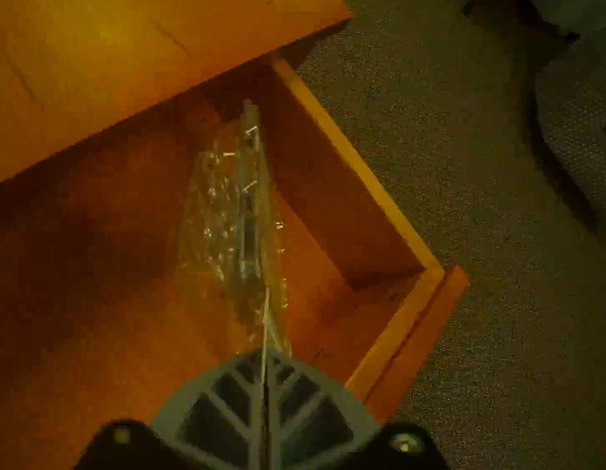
How far back is the spot at pixel (482, 206) relative to the spot at pixel (68, 155), as seen by the camera?
1) 130 cm 2) 68 cm
Answer: 1) 130 cm
distance from camera to the spot at pixel (403, 113)?
1) 87 cm 2) 136 cm
Answer: 2) 136 cm
Which is the more faraway one, the spot at pixel (362, 289) or the spot at pixel (351, 81)?
1) the spot at pixel (351, 81) 2) the spot at pixel (362, 289)
Answer: 1) the spot at pixel (351, 81)
what depth is the spot at pixel (400, 82) at
1) 65 cm 2) 141 cm
Answer: 2) 141 cm
Need depth of the spot at pixel (582, 319) from the camera.
1) 78 cm 2) 701 cm 3) 338 cm 4) 163 cm
Answer: 4) 163 cm
Taking depth into account, what's the distance between the spot at pixel (68, 155) and the spot at pixel (403, 113)?
1) 68 cm 2) 134 cm 3) 263 cm 4) 515 cm
Answer: 2) 134 cm
